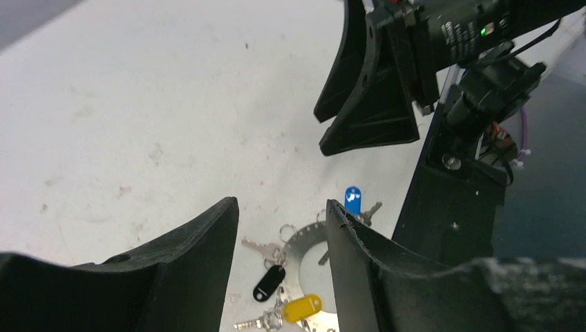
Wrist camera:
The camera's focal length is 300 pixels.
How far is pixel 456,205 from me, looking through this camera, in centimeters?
It's 43.4 centimeters away.
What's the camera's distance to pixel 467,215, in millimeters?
428 millimeters or so.
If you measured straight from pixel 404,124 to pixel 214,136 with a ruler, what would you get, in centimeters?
Close to 30.5 centimeters.
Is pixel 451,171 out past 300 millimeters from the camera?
yes
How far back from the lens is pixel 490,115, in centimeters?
Looks like 40.5 centimeters.
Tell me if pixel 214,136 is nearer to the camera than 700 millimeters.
yes
